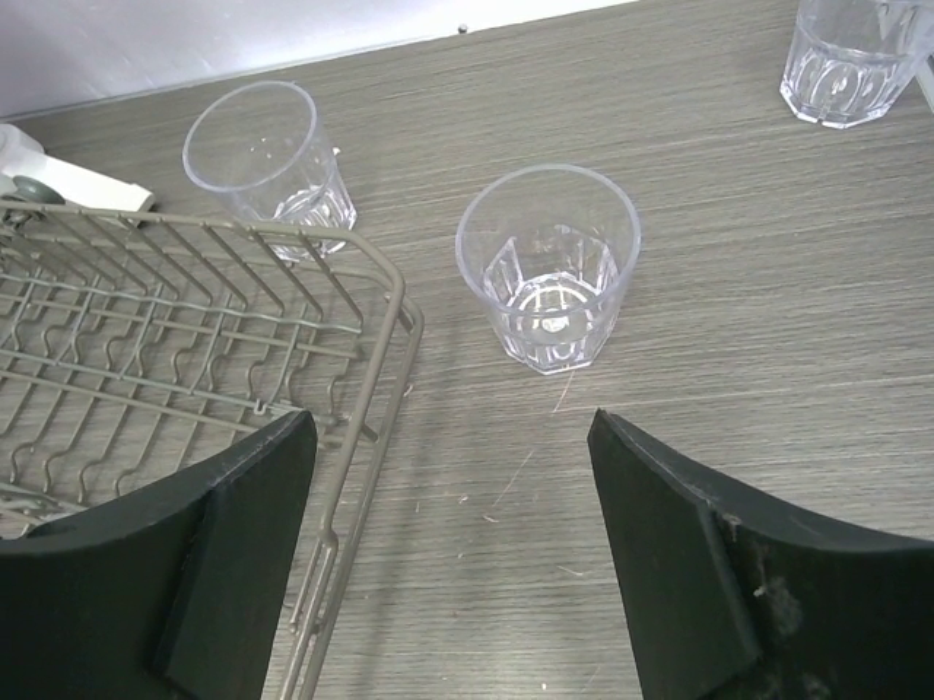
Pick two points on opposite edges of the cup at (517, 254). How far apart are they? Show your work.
Real size ≈ 8.2 cm
Edge pixels: (457, 234), (624, 292)
Apparent size = sqrt((624 - 457)^2 + (292 - 234)^2) = 177 px
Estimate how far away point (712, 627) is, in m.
0.080
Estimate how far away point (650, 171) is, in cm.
37.1
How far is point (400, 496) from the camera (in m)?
0.316
